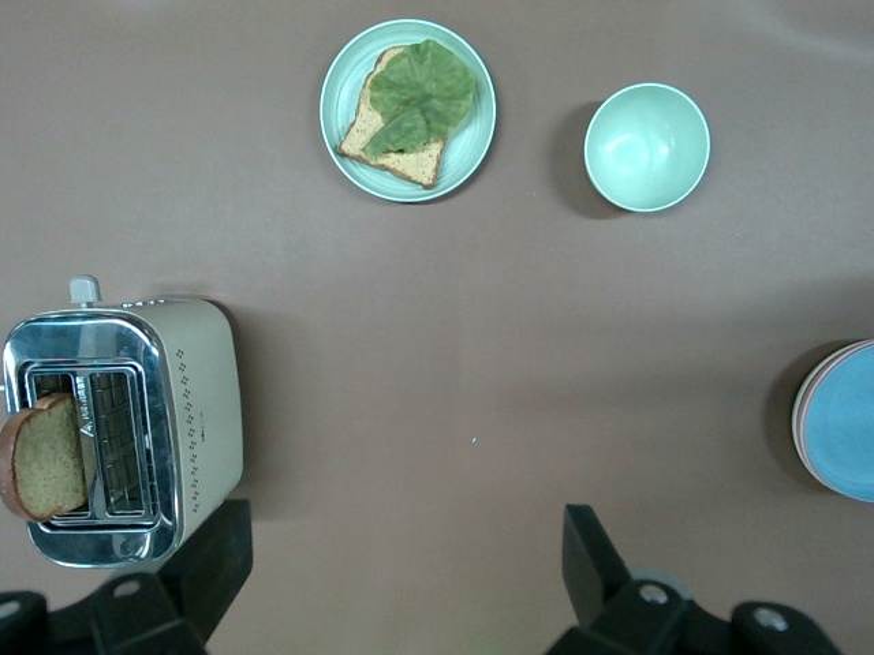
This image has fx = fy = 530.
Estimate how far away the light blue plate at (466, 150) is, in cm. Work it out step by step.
Actual size: about 20.1 cm
Opposite edges: (320, 110), (496, 110)
Size in pixels = 496 - 320 = 176 px
Depth = focal length * actual size / size in pixels = 530 * 20.1 / 176 = 60.5 cm
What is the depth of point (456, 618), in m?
0.698
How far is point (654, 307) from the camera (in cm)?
64.2
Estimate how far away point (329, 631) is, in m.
0.703
